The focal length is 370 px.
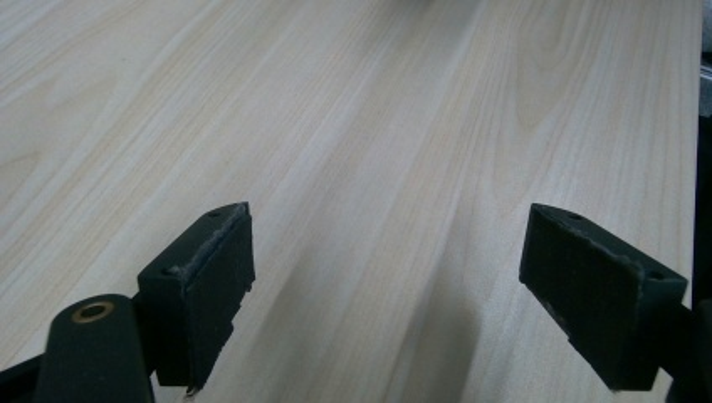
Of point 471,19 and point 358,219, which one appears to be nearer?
point 358,219

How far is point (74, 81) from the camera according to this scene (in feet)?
0.500

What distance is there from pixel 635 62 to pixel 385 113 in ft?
0.408

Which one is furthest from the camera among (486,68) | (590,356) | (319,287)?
(486,68)

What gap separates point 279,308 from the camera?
11.6 cm

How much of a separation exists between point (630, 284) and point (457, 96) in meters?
0.111

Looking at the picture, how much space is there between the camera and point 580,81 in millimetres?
164

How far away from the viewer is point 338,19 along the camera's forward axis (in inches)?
6.87

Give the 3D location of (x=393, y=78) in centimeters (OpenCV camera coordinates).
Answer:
(1.6, -5.4, 16.0)

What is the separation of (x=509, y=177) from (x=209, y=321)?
0.384 ft

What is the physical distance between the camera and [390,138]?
146mm

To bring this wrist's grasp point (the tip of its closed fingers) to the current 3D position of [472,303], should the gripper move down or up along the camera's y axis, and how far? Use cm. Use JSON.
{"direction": "down", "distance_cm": 2.6}

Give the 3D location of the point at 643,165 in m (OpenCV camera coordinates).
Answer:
(0.116, -0.015, 0.145)

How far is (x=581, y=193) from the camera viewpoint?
139 millimetres

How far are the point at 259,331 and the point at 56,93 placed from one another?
0.132 m

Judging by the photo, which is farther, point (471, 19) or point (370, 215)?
point (471, 19)

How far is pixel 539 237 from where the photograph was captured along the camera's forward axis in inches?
3.42

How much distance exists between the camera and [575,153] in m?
0.147

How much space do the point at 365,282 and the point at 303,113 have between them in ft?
0.242

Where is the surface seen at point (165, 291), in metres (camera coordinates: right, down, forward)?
(-0.032, 0.015, 0.061)

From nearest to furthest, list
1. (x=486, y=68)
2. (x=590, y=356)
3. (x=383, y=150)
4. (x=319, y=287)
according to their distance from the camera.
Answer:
(x=590, y=356), (x=319, y=287), (x=383, y=150), (x=486, y=68)

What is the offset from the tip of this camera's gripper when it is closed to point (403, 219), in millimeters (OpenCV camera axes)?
(8, -1, 18)

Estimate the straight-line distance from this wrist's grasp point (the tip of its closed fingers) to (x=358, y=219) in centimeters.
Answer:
1.9

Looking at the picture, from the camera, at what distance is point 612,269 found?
67mm

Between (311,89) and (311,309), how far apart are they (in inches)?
3.58

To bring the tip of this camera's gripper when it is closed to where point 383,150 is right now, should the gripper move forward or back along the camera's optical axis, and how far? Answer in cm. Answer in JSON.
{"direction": "forward", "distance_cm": 3.0}
